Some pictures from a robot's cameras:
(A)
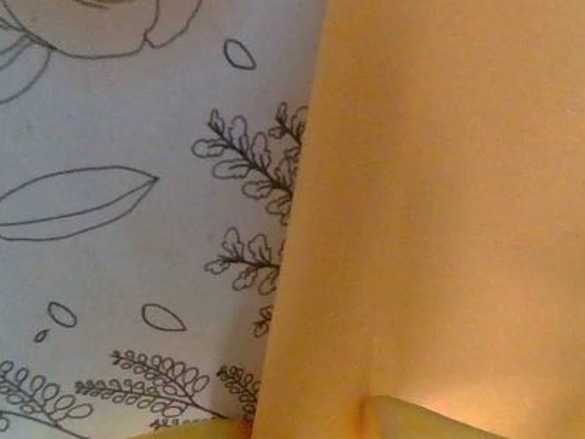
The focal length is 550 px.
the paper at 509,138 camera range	8.6 centimeters
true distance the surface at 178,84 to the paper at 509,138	5.1 centimeters
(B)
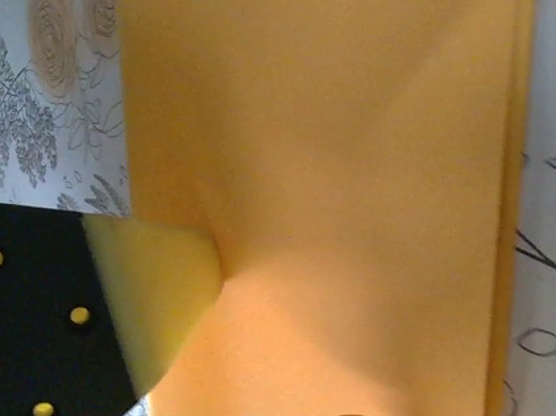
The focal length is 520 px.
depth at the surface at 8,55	21.2 centimeters
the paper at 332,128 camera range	9.7 centimeters
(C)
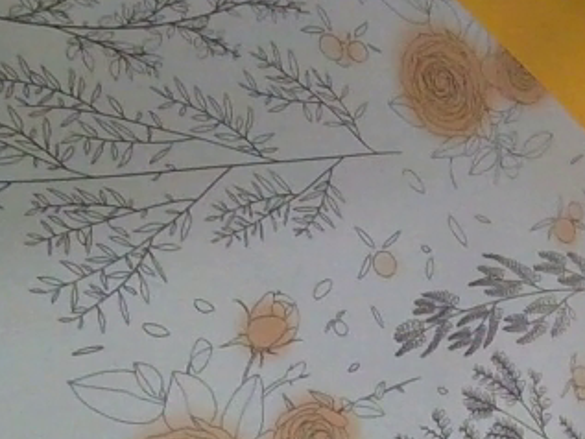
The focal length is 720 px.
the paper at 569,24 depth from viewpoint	31.3 centimeters
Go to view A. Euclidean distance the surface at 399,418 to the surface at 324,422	1.3 centimeters
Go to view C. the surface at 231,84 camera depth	23.7 centimeters
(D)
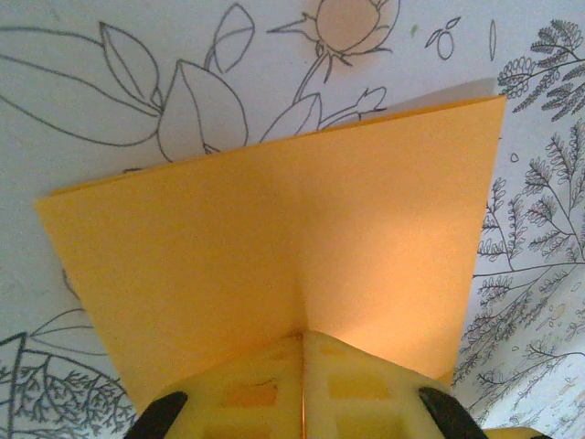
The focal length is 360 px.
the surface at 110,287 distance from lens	6.3 centimeters
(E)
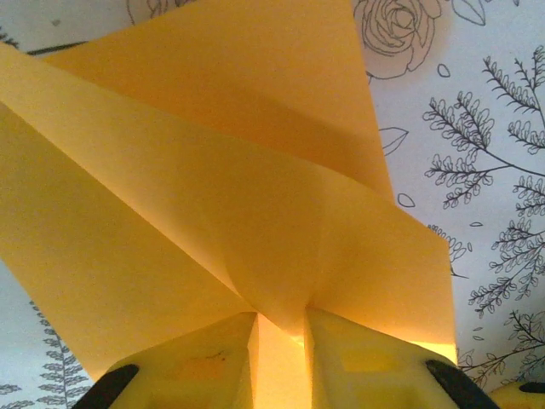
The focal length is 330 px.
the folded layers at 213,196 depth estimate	8.1 centimeters
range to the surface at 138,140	7.4 centimeters
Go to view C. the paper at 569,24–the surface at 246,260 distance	19.0 centimeters
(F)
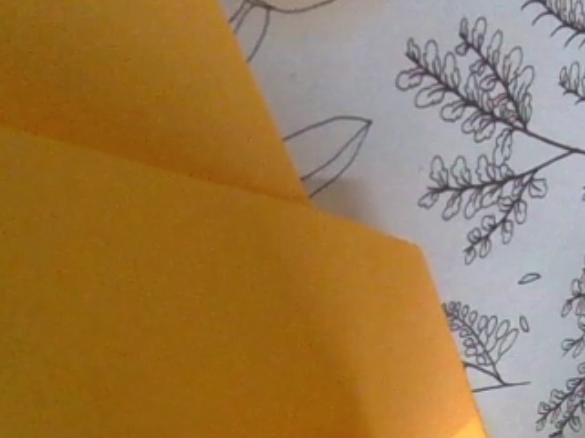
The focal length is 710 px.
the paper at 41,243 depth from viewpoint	7.1 centimeters
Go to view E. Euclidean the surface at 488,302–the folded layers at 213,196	10.8 centimeters
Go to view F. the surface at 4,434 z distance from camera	7.4 centimeters
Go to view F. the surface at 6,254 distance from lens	7.0 centimeters
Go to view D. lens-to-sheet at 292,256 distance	7.8 centimeters
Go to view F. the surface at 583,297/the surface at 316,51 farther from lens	the surface at 583,297
